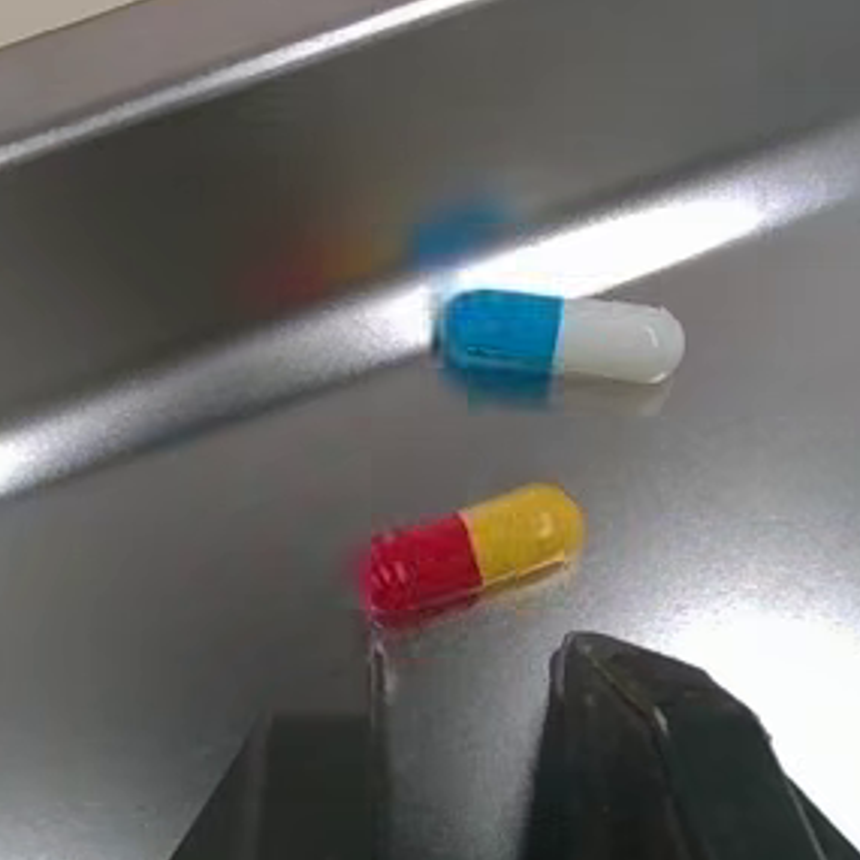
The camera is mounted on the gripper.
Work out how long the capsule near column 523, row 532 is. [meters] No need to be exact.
0.02 m.
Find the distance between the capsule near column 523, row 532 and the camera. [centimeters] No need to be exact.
11 cm.
